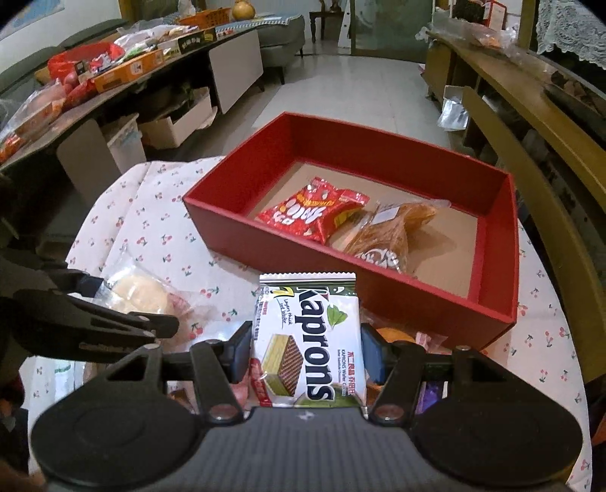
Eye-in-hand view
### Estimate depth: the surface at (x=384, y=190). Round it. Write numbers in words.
Thirty-three centimetres

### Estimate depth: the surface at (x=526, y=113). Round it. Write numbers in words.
Twenty-seven centimetres

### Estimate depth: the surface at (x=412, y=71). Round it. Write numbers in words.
One hundred sixty-one centimetres

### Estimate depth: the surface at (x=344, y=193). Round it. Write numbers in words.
Thirty centimetres

